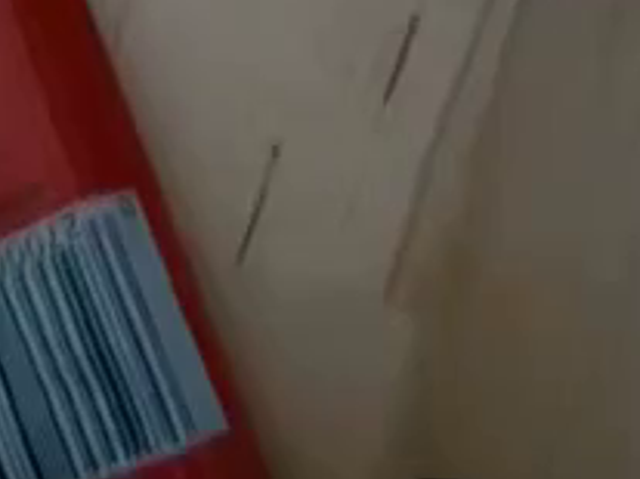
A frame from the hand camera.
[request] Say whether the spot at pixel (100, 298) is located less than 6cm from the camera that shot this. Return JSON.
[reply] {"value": false}
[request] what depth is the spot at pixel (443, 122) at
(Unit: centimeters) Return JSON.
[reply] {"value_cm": 10.4}
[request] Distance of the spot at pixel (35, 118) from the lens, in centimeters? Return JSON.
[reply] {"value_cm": 9.8}
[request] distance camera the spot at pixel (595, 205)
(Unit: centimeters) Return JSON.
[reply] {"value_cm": 10.2}
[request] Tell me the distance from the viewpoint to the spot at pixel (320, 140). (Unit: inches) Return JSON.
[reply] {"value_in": 4.1}
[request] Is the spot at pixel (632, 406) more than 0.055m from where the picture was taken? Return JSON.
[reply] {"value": true}
